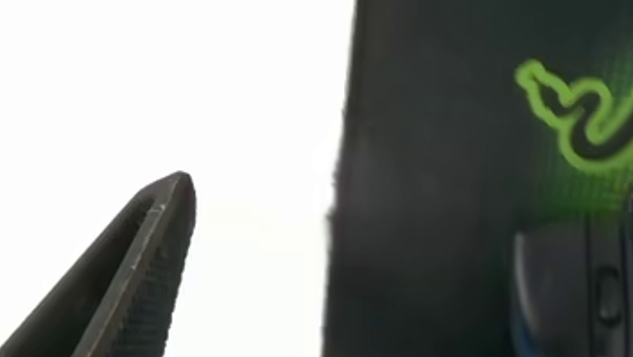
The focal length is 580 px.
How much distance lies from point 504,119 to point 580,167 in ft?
0.10

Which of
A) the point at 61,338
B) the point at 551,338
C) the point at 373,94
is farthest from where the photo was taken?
the point at 373,94

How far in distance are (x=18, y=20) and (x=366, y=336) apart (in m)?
0.16

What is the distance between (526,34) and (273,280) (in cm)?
11.9

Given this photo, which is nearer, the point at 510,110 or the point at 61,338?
the point at 61,338

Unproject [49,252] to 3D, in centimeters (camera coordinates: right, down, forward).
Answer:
(-9.3, 2.6, 21.0)

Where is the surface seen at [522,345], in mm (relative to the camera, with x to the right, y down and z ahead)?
(66, 53, 178)

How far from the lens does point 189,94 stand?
19.8 centimetres

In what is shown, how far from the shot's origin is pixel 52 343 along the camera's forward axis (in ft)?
0.28

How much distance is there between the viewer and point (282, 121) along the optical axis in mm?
197

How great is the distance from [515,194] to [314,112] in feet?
0.24

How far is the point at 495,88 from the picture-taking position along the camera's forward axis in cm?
19.0

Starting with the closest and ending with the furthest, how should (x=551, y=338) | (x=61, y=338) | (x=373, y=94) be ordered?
(x=61, y=338), (x=551, y=338), (x=373, y=94)

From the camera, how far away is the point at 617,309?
16.9 cm

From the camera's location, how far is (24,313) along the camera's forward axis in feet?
0.70

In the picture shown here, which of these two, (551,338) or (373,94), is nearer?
(551,338)

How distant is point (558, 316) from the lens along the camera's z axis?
17.2 centimetres

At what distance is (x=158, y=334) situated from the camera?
10.6 cm

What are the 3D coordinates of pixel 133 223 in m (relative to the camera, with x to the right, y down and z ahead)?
(-0.034, 0.009, 0.111)

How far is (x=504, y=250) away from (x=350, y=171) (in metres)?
0.06

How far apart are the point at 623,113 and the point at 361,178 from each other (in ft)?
0.30

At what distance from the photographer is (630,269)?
6.73 inches
